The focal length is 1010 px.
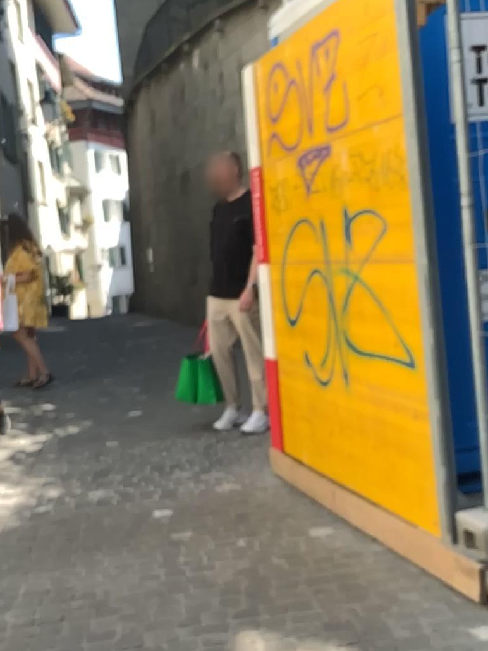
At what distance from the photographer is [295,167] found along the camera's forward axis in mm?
4669

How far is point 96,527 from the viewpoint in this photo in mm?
4689

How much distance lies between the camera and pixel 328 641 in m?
3.16

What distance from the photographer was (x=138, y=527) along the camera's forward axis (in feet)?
15.1

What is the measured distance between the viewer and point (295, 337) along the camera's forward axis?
491 centimetres

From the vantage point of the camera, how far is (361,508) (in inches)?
169

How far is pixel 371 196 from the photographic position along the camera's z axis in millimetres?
3903

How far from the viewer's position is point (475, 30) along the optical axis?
429 centimetres

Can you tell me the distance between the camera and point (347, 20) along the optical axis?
155 inches
